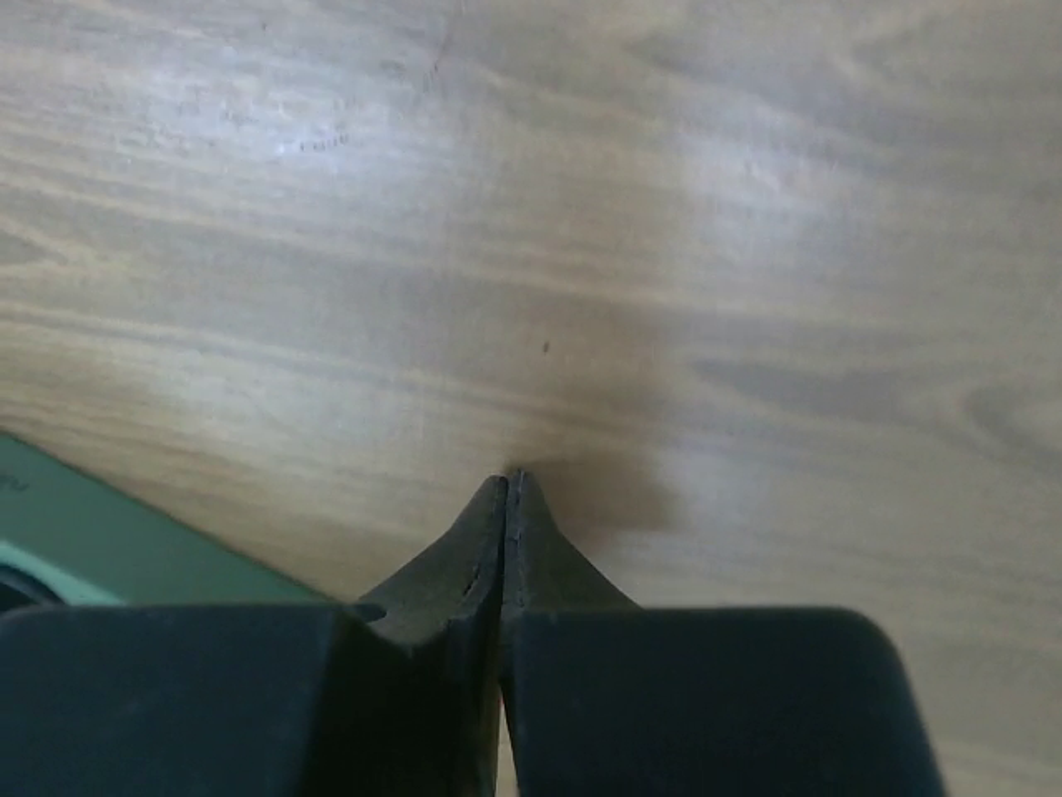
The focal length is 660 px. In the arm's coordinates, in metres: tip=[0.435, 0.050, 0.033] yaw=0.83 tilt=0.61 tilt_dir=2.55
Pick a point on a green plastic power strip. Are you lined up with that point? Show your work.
Green plastic power strip: at (97, 547)
Spot straight below the gripper: (511, 486)
Error right in the picture ~ -0.090 m
Error up in the picture ~ -0.009 m
Picture right, in the arm's axes = (cos(yaw), sin(yaw)) = (cos(0.83), sin(0.83)) = (0.675, 0.738)
Picture up, in the arm's axes = (-sin(yaw), cos(yaw)) = (-0.738, 0.675)
Move = error right * picture right + error up * picture up = -0.090 * (0.675, 0.738) + (-0.009) * (-0.738, 0.675) = (-0.054, -0.072) m
New position = tip + move = (0.435, 0.050) + (-0.054, -0.072) = (0.381, -0.022) m
Length of the move = sqrt((-0.054)**2 + (-0.072)**2) = 0.090 m
Lined up (within 0.02 m)? 0.090 >= 0.02, so no
